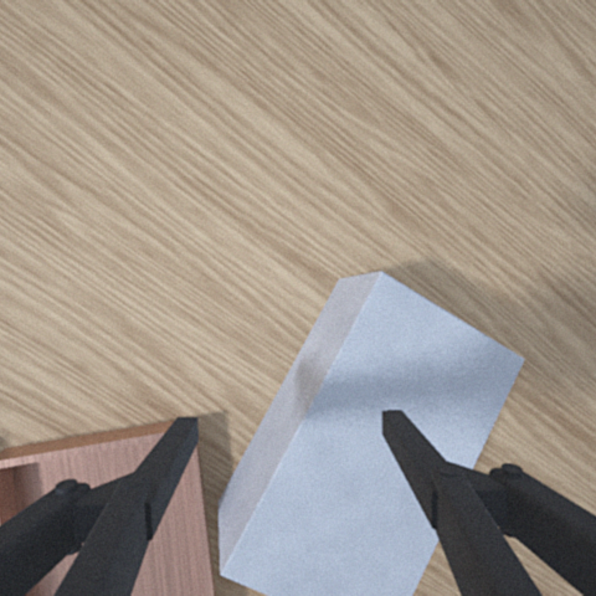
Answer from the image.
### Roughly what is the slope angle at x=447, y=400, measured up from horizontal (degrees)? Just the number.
0

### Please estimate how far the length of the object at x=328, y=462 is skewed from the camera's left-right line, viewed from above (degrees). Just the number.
61

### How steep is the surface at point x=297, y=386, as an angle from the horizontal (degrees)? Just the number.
90

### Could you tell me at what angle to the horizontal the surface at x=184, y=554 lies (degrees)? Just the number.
0

